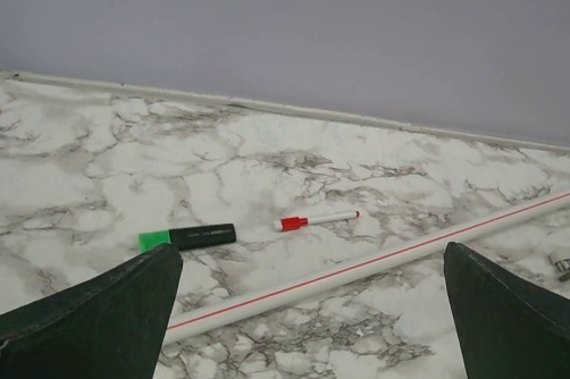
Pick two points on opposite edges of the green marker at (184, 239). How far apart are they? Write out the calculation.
Actual size ≈ 10.4 cm
Opposite edges: (139, 244), (235, 234)
Size in the image = √((235 - 139)² + (244 - 234)²) = 97 px
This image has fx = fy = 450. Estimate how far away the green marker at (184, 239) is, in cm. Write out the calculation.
Depth = focal length × actual size / size in the image = 450 × 10.4 / 97 = 48.2 cm
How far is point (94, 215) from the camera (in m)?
0.50
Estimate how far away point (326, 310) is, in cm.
50.9
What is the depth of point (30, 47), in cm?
54.5
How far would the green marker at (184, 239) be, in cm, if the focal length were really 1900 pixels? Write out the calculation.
Depth = focal length × actual size / size in the image = 1900 × 10.4 / 97 = 203.7 cm
